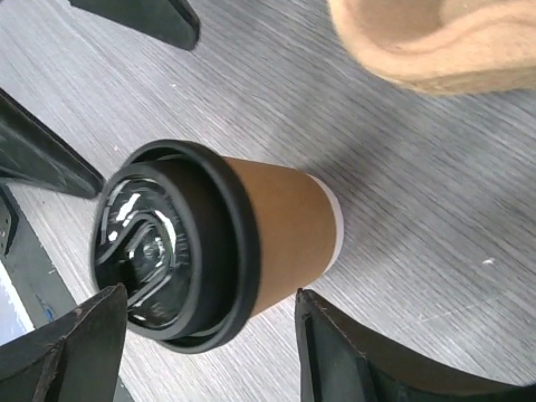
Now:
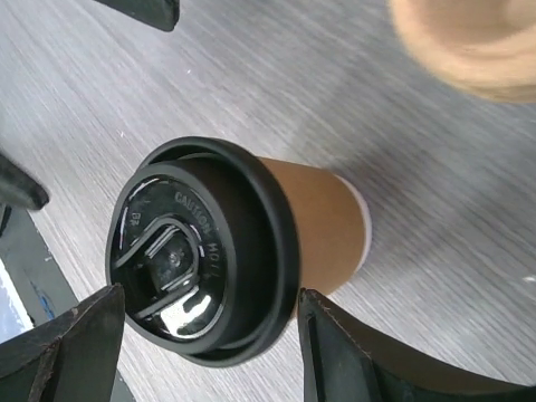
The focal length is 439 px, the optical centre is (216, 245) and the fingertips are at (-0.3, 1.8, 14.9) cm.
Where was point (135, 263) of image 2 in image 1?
[117, 259]
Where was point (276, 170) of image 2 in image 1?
[240, 167]
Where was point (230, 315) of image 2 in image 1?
[197, 301]
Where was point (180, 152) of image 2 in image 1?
[155, 154]
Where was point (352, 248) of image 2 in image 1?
[322, 240]
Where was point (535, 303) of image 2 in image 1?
[494, 284]
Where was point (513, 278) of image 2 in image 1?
[473, 262]
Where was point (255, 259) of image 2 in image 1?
[220, 249]
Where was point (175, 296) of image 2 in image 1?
[151, 286]
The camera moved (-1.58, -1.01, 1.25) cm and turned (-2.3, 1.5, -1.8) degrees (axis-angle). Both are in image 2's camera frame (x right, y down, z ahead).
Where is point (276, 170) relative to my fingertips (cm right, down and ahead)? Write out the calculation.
Same point in image 1: (240, 167)
Lens distortion: small
With the camera's turn undone = (240, 167) rotated by (2.3, -1.5, 1.8) degrees = (231, 149)
Disparity in x = 231 - 276 = -45 px
Pixels from centre = 231 - 216 = 15 px
Depth = (focal length * move right - pixels from centre * move ahead) / disparity = (439 * (-1.58) - 15 * 1.25) / (-45) = (-693.62 - 18.75) / (-45) = -712.37 / (-45) = 15.8 cm
Right of the camera = (x - centre x) * depth / focal length = (276 - 216) * 15.8 / 439 = 2.2 cm
Down from the camera = (y - centre y) * depth / focal length = (170 - 245) * 15.8 / 439 = -2.7 cm
From the fingertips = (right, down, depth) - fingertips = (2.2, -2.7, 15.8) - (-0.3, 1.8, 14.9) = (2.5, -4.5, 0.9) cm
Between the fingers? no
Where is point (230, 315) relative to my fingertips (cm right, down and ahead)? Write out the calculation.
Same point in image 1: (197, 301)
Lens distortion: small
With the camera's turn undone = (197, 301) rotated by (2.3, -1.5, 1.8) degrees = (184, 282)
Disparity in x = 184 - 230 = -46 px
Pixels from centre = 184 - 216 = -32 px
Depth = (focal length * move right - pixels from centre * move ahead) / disparity = (439 * (-1.58) - (-32) * 1.25) / (-46) = (-693.62 - (-40)) / (-46) = -653.62 / (-46) = 14.2 cm
Right of the camera = (x - centre x) * depth / focal length = (230 - 216) * 14.2 / 439 = 0.5 cm
Down from the camera = (y - centre y) * depth / focal length = (315 - 245) * 14.2 / 439 = 2.3 cm
From the fingertips = (right, down, depth) - fingertips = (0.5, 2.3, 14.2) - (-0.3, 1.8, 14.9) = (0.8, 0.5, -0.7) cm
Between the fingers? yes
